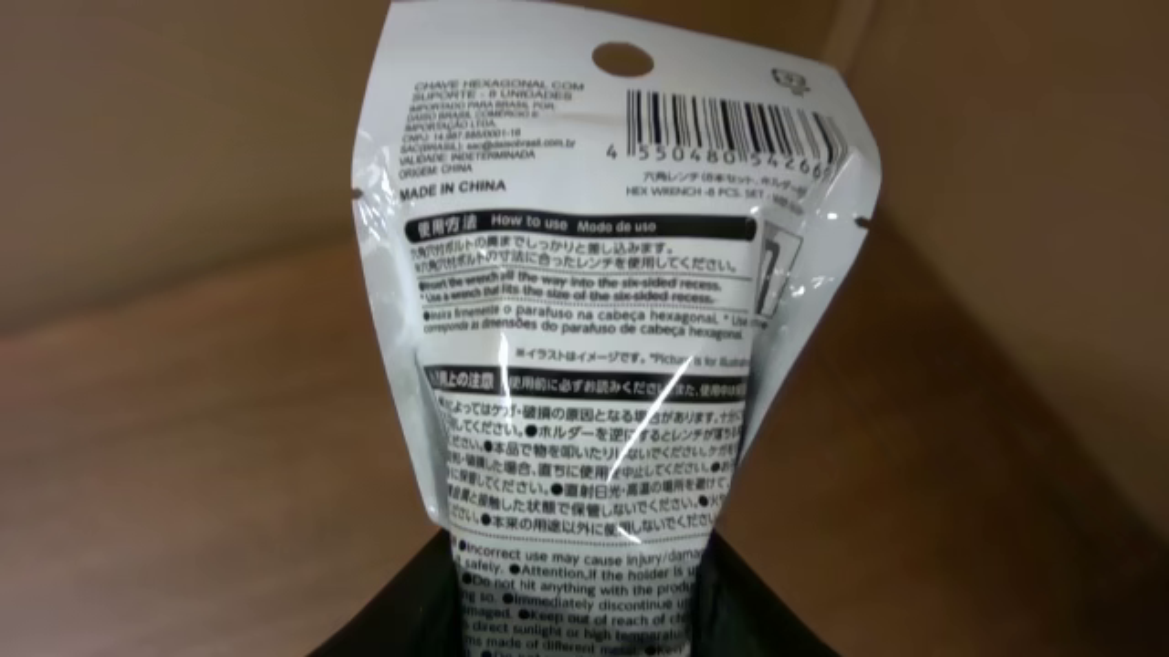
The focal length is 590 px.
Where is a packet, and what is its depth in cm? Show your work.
Pixel: (610, 234)
Edges: (369, 296), (776, 386)
Span in pixels = √((776 − 369)² + (386 − 296)²) = 417 px
True span ≈ 5.7 cm
Distance = focal length × true span ÷ span in pixels = 590 × 5.7 ÷ 417 = 8.1 cm
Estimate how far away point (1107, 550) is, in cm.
32.9
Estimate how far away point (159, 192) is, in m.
0.364
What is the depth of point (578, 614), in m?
0.075
